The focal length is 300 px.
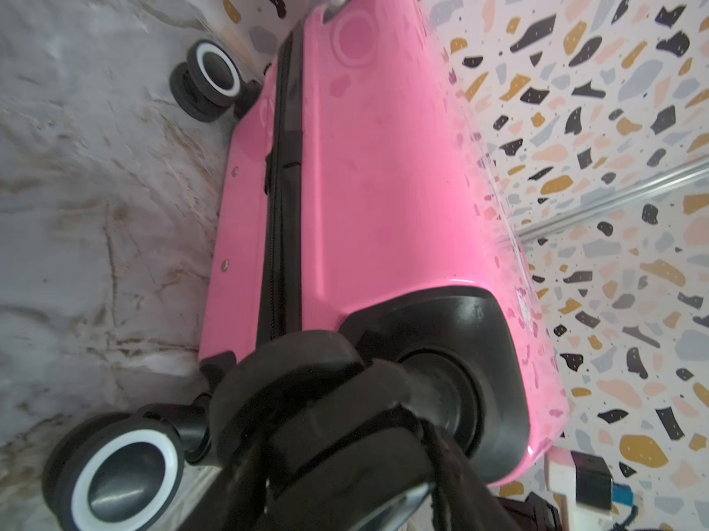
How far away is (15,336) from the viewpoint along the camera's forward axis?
16.2 centimetres

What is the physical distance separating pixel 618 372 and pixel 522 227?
1.191 feet

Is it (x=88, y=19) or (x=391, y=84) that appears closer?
(x=391, y=84)

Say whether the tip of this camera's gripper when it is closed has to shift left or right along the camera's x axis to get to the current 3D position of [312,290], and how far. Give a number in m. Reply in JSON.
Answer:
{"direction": "left", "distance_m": 0.021}

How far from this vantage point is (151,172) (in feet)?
0.841

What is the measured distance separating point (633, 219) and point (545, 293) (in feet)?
0.798

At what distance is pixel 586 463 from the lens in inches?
10.12

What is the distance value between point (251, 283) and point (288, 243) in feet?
0.163

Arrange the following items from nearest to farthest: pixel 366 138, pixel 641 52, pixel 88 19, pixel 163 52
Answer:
pixel 366 138 → pixel 88 19 → pixel 163 52 → pixel 641 52

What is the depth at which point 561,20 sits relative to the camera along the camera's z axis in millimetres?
423

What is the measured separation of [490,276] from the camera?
0.492 ft

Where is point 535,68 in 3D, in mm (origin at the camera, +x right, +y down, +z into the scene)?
(276, -281, 471)

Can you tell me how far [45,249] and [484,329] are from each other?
0.860ft

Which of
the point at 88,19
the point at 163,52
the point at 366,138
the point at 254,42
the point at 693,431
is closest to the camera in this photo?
the point at 366,138

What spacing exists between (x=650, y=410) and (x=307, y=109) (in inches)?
32.55

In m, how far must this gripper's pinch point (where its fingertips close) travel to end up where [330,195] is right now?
0.127

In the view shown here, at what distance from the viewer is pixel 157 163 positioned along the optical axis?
26.4 centimetres

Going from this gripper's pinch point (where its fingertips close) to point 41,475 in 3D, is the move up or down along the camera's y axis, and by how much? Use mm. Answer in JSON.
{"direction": "down", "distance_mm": 52}

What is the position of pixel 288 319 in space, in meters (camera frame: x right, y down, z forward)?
(-0.036, 0.028, 0.162)

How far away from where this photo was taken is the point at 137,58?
28.0cm

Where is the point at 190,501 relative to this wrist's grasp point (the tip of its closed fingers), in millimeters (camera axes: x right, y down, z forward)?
(-115, 104, 111)

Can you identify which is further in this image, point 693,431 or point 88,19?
point 693,431

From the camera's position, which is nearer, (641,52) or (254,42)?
(254,42)

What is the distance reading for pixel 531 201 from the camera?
712 millimetres

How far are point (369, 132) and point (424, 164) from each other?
42mm

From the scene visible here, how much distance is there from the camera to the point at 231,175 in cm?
30.5

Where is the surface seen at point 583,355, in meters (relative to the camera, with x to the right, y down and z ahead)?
(0.528, 0.195, 0.692)
